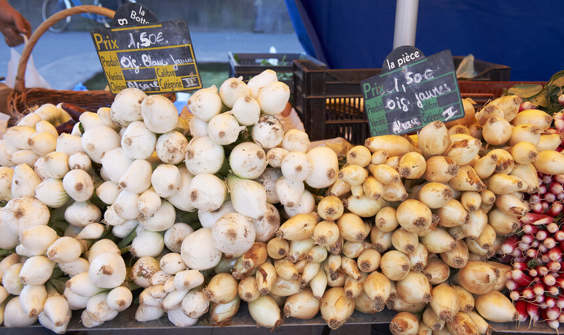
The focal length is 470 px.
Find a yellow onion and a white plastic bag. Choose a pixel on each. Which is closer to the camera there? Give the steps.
Yellow onion: pixel (390, 144), depth ~ 78.6 cm
White plastic bag: pixel (29, 71), depth ~ 139.3 cm
Compare the depths: 78.6 < 139.3
Closer to the camera: yellow onion
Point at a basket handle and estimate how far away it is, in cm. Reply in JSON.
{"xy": [44, 28], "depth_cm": 112.0}
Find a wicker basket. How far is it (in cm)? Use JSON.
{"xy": [55, 95], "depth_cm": 123.2}
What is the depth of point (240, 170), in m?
0.735
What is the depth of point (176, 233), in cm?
78.3
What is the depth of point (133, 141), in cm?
75.3
